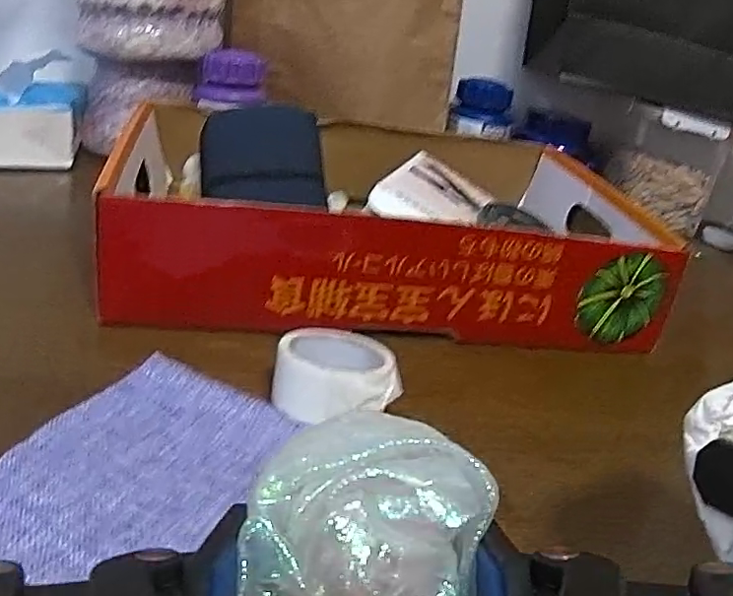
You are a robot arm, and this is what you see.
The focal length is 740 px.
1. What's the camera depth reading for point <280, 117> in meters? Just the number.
0.430
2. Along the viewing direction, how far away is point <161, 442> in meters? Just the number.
0.276
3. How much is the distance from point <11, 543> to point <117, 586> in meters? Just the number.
0.155
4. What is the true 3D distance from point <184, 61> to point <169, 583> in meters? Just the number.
0.565
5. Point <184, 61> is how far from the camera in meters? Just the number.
0.592
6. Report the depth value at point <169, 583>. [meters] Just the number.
0.098
